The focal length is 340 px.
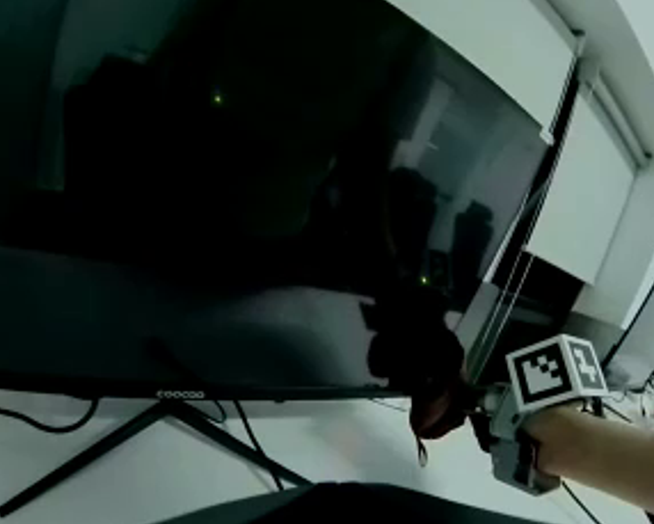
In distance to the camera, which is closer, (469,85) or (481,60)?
(469,85)

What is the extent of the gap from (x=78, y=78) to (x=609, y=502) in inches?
34.58

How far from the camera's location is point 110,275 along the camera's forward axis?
0.745ft

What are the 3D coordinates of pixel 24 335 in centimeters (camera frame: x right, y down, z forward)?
(-23.0, 4.7, 21.1)

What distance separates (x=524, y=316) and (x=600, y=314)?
0.39 meters

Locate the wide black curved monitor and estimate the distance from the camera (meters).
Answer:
(181, 129), 0.214 meters

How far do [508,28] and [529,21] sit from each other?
0.295 feet

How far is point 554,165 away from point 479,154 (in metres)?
0.86

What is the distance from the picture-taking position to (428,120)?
282 mm

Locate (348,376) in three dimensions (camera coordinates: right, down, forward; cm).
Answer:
(2.4, 12.4, 36.1)

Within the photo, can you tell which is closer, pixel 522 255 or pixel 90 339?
pixel 90 339

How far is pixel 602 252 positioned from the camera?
4.089 feet

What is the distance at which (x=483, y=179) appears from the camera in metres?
0.33

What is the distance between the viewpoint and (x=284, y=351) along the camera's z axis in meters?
0.31

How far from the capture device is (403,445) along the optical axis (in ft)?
1.50

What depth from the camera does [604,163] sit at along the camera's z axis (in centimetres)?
107.2

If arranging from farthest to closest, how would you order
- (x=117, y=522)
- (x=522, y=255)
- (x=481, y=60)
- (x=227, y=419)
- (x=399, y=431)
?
(x=522, y=255)
(x=481, y=60)
(x=399, y=431)
(x=227, y=419)
(x=117, y=522)

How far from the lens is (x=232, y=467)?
0.33 meters
